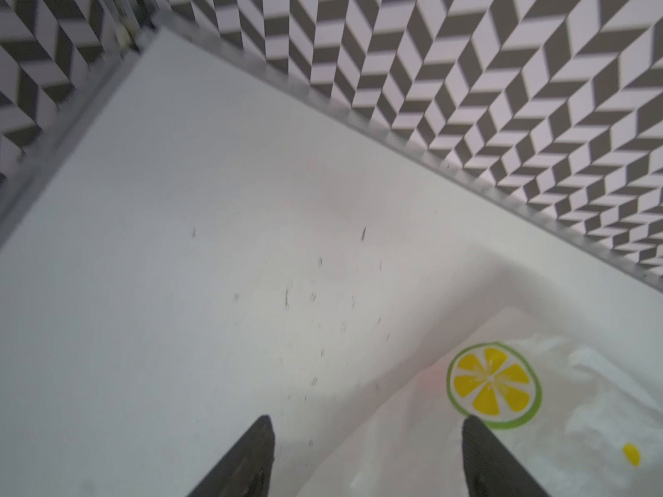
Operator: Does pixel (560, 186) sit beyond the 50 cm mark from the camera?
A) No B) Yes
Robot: A
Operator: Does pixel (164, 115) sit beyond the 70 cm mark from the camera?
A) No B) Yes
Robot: A
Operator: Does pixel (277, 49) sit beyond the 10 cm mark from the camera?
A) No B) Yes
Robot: B
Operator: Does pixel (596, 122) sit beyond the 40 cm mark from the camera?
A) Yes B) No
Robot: B
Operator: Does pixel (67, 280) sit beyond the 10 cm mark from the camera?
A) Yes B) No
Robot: A
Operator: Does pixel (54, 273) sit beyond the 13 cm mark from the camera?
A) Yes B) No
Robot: A
